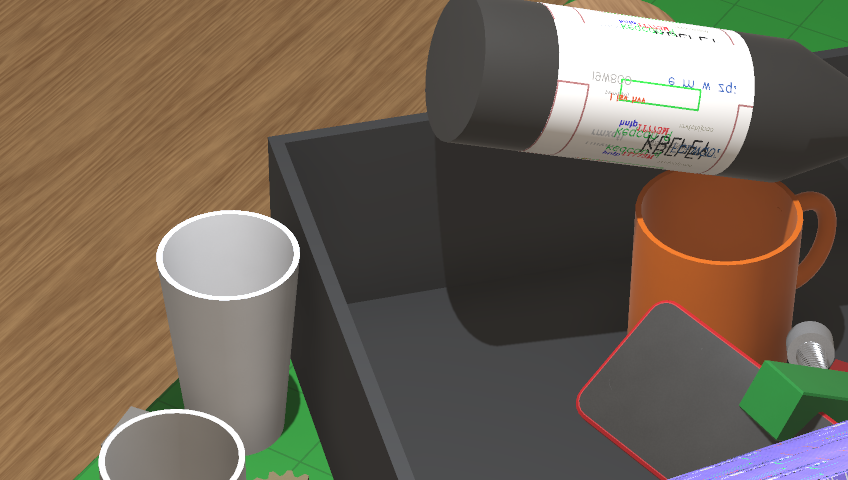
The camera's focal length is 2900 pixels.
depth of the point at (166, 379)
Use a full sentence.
In this image, the depth of the point at (166, 379) is roughly 2.91 m.

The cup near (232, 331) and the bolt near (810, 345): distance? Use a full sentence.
The distance from the cup near (232, 331) to the bolt near (810, 345) is 0.31 m.

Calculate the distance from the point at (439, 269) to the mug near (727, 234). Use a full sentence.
The straight-line distance between the point at (439, 269) and the mug near (727, 234) is 0.16 m.

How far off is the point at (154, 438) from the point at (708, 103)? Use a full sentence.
The direct distance between the point at (708, 103) and the point at (154, 438) works out to 0.33 m.

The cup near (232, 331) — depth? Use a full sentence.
The z-distance from the camera to the cup near (232, 331) is 1.44 m.

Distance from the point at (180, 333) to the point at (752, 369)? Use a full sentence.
The point at (752, 369) and the point at (180, 333) are 0.29 m apart.

